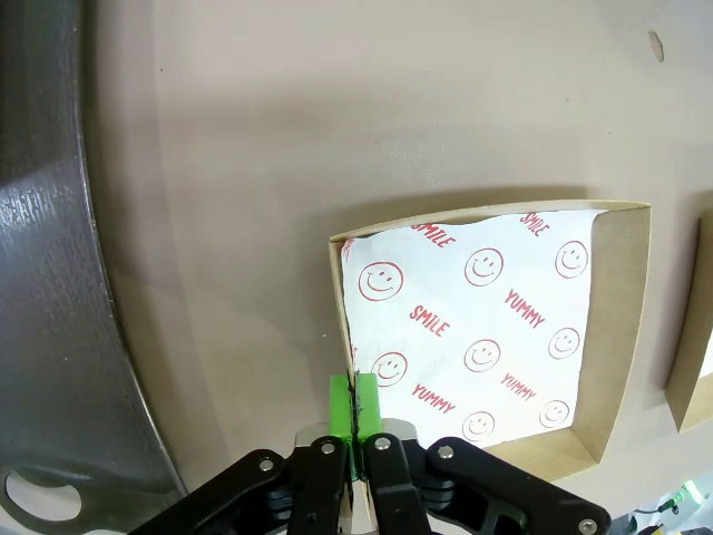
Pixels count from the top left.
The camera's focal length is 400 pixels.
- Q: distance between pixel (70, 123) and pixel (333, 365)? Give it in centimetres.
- 16.0 cm
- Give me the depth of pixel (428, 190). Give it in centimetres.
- 15.7 cm
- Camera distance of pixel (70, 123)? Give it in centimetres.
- 13.3 cm
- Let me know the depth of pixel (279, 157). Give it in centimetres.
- 15.0 cm
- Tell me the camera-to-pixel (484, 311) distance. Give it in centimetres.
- 17.4 cm
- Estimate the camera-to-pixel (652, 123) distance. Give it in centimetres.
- 15.2 cm
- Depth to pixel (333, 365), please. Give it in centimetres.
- 17.9 cm
